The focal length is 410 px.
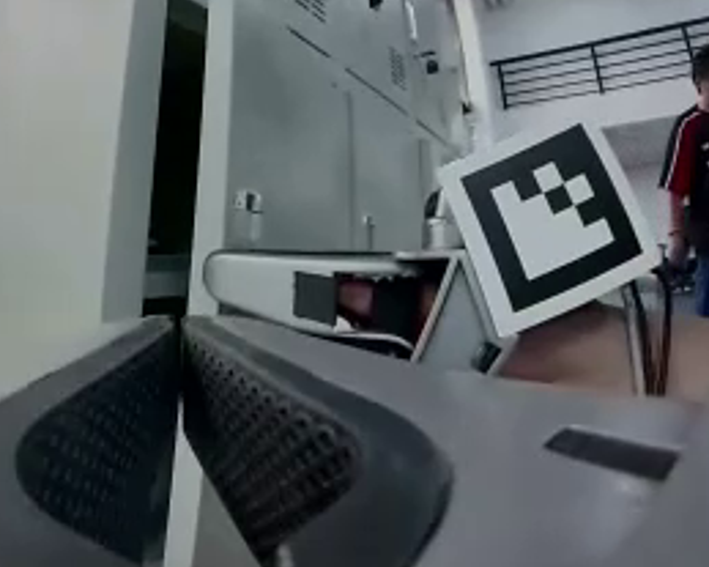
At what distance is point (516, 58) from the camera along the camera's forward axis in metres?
6.015

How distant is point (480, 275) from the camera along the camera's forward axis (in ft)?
0.523

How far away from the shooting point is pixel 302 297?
0.200 m

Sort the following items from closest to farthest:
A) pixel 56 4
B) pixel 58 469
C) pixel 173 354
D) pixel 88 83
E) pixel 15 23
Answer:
1. pixel 58 469
2. pixel 173 354
3. pixel 88 83
4. pixel 56 4
5. pixel 15 23

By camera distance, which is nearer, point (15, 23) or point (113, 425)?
point (113, 425)

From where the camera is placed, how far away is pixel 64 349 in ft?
0.266

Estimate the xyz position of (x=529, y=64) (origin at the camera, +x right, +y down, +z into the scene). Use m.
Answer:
(2.849, -2.959, 5.993)

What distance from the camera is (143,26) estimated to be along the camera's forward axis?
200mm

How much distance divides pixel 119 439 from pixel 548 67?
7217 mm

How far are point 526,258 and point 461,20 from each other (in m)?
6.828

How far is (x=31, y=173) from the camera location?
0.251 meters

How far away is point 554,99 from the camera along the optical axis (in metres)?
5.992

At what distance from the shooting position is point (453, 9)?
18.494ft

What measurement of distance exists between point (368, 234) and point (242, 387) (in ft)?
1.461

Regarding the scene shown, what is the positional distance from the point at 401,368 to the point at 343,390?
16 mm

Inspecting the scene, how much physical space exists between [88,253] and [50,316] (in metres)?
0.066

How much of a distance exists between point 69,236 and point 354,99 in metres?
0.377

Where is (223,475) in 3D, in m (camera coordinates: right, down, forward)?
(-0.029, 0.050, 0.106)

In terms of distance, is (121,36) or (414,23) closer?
(121,36)

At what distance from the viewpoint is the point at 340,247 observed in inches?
18.14

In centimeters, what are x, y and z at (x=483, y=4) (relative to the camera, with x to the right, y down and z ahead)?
(236.1, -402.5, 588.7)

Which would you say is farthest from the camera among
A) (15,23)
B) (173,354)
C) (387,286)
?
(15,23)

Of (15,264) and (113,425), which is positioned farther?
(15,264)
